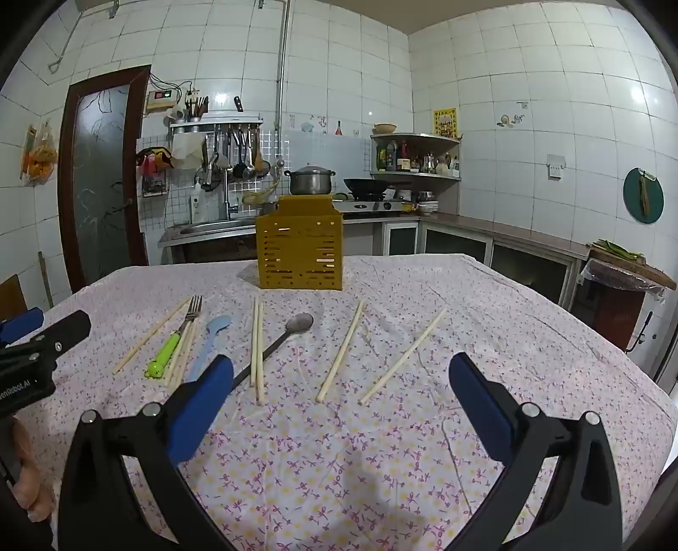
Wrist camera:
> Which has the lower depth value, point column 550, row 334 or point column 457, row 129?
point column 550, row 334
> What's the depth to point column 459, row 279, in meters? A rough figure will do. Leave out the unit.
0.50
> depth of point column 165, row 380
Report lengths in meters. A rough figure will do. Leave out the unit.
0.21
